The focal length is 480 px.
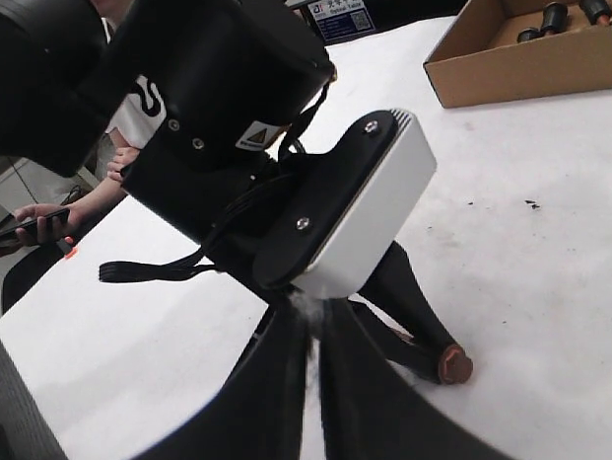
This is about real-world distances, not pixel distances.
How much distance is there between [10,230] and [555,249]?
3.327 feet

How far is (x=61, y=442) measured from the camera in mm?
389

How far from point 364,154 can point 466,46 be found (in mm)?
348

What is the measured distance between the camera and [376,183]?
0.149 m

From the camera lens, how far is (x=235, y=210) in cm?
19.7

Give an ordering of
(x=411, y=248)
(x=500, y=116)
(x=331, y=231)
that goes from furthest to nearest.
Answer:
(x=500, y=116) > (x=411, y=248) > (x=331, y=231)

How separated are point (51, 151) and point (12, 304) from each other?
2.657ft

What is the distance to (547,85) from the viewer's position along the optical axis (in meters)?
0.357

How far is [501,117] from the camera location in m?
0.379

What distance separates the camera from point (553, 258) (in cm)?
26.7

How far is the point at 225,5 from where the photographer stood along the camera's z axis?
162 millimetres

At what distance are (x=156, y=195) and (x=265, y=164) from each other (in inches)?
1.89

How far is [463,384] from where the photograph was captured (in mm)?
244

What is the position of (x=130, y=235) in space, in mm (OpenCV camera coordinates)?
(-221, 6, 613)

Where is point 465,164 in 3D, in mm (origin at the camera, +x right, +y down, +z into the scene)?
(121, -50, 362)

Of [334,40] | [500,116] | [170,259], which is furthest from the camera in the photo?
[334,40]

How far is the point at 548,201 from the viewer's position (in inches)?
11.66

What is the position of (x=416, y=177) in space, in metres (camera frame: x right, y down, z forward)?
(0.036, -0.017, 0.157)

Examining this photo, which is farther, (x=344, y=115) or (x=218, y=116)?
(x=344, y=115)

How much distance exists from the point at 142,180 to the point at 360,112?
13.89 inches

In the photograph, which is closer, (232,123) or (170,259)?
(232,123)

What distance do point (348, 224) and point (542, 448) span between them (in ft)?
0.454

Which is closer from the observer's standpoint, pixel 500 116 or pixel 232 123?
pixel 232 123
